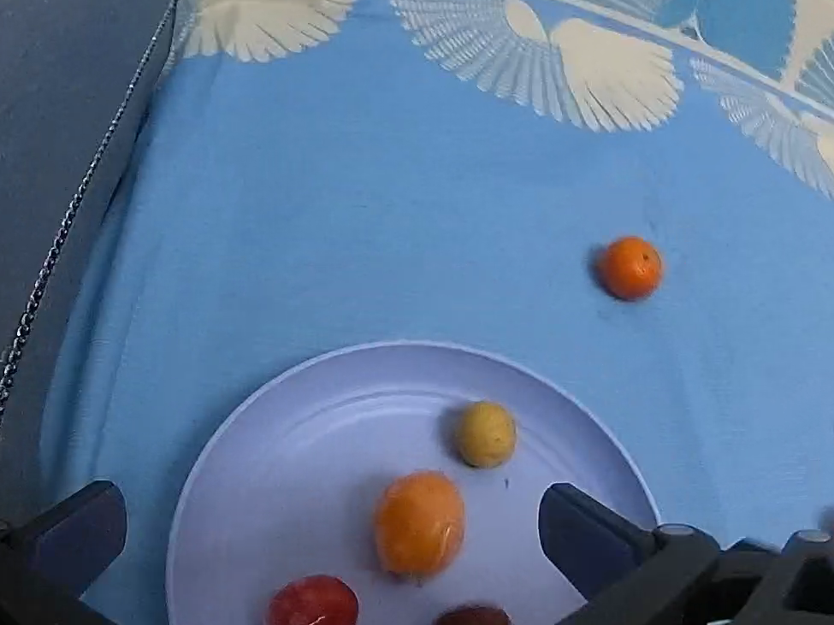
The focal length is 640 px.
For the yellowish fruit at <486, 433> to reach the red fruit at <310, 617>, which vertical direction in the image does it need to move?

down

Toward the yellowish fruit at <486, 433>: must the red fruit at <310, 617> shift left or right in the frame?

right

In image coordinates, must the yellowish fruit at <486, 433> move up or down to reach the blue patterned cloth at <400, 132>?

up

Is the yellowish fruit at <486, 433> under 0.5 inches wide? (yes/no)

no

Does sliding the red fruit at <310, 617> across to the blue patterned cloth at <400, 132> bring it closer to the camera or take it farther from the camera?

farther

